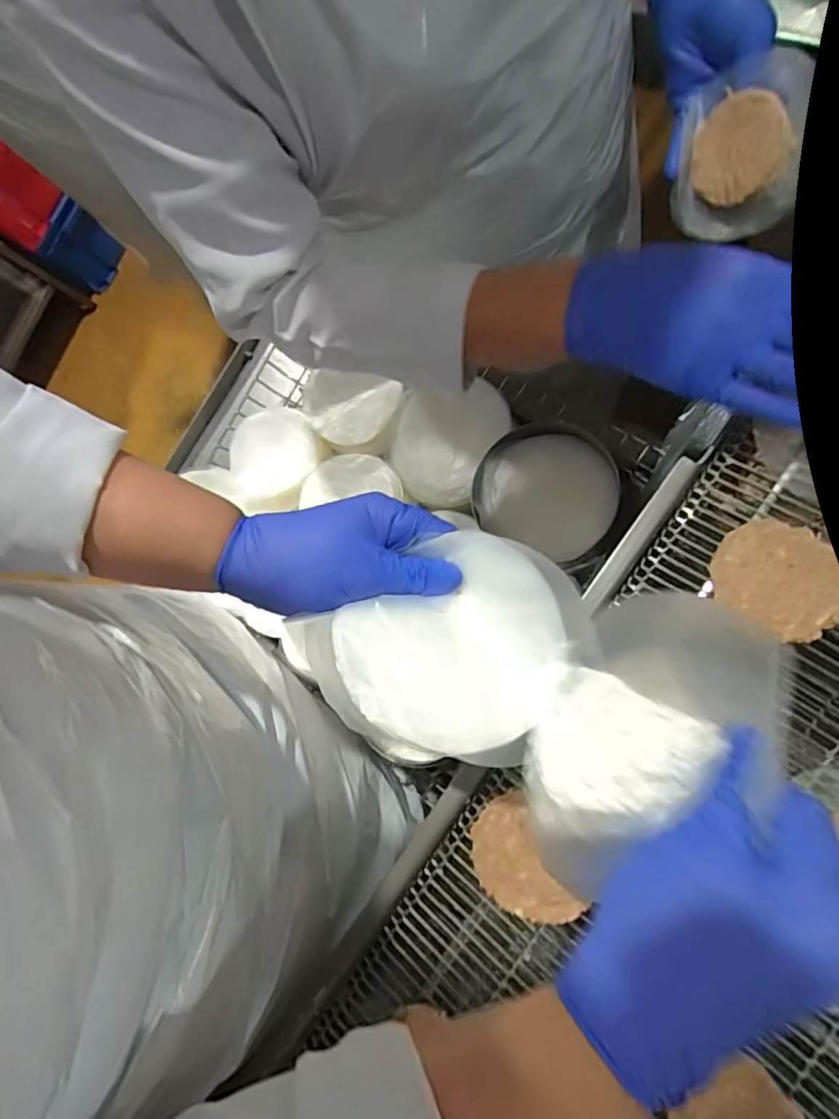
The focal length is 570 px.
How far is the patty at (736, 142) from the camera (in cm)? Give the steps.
Endpoints: (742, 89), (742, 204)
True span: about 9.1 cm
Span in pixels = 204 - 89 = 115 px
Depth = focal length * true span / span in pixels = 570 * 9.1 / 115 = 45.1 cm
